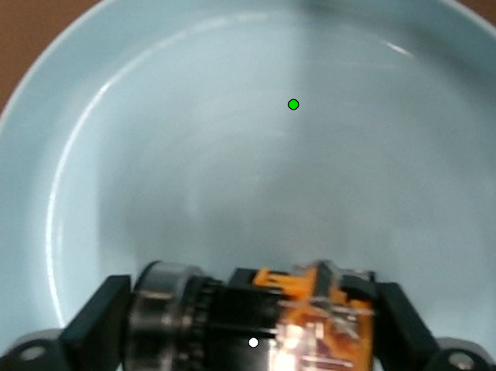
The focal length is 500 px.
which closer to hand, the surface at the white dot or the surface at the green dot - the surface at the white dot
